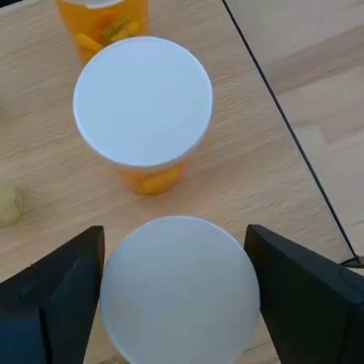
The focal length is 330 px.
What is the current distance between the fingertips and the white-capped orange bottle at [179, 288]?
0.022m away.
